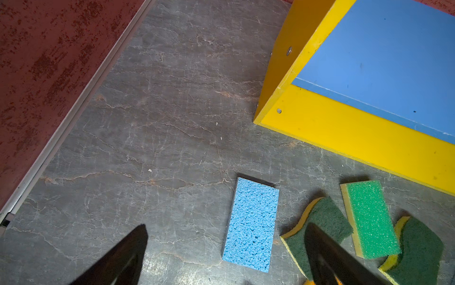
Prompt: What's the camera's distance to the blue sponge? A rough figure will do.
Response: 252 mm

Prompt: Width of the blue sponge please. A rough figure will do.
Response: 75 mm

